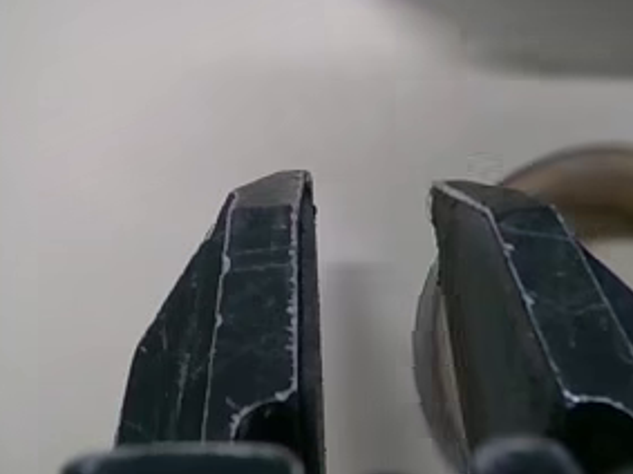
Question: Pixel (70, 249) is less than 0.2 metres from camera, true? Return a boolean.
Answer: True

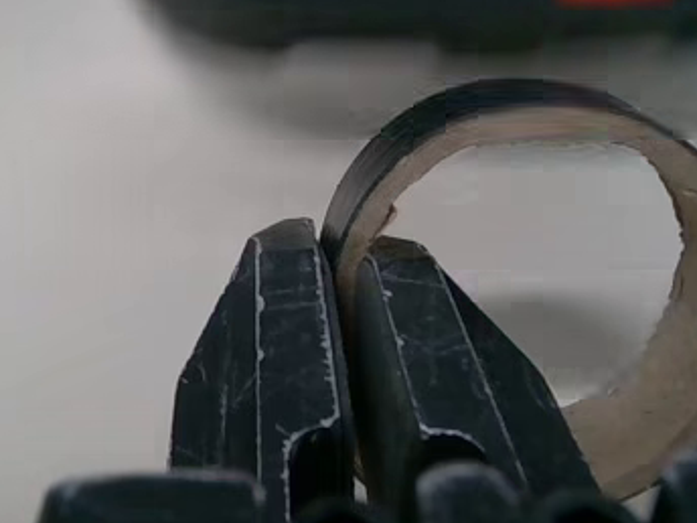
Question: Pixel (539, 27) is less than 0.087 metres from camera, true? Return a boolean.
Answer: False

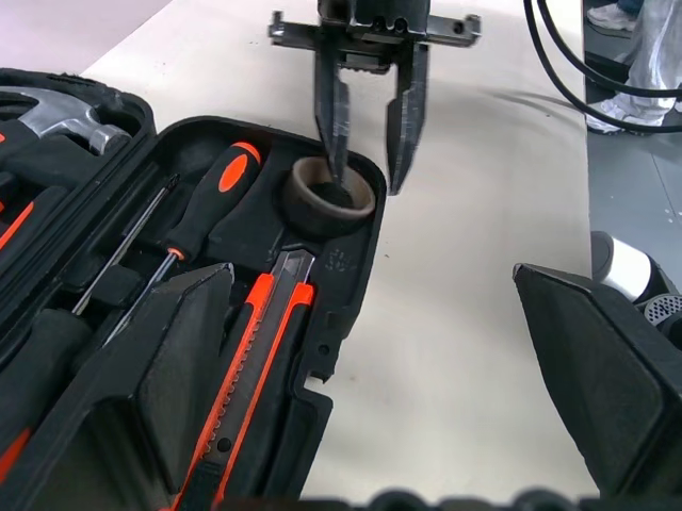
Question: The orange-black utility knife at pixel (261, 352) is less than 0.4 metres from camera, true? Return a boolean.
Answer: True

